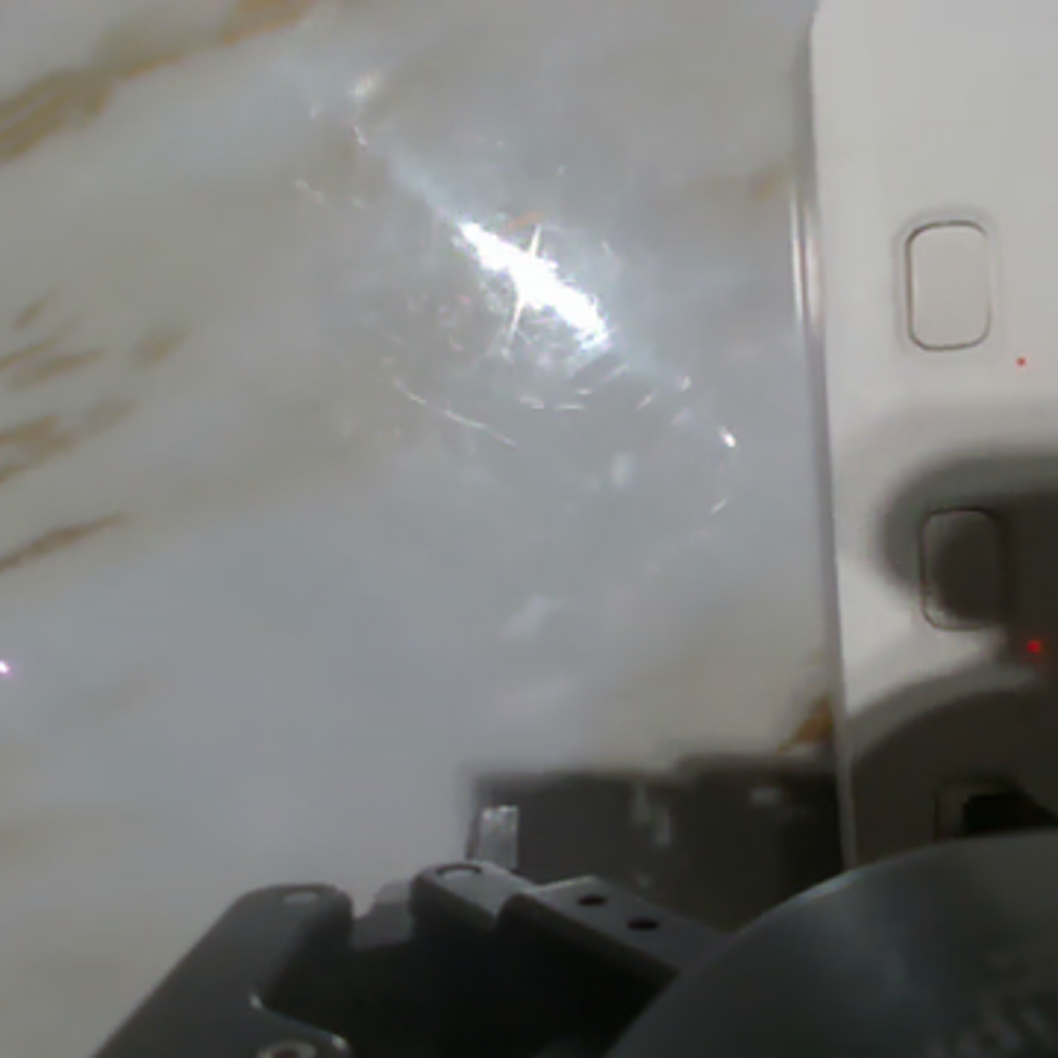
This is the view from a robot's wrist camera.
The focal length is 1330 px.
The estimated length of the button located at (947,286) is 1.9 centimeters.
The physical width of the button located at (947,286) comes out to 1.2 centimeters.
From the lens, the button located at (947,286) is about 20.3 centimeters away.
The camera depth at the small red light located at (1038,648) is 20.6 centimeters.
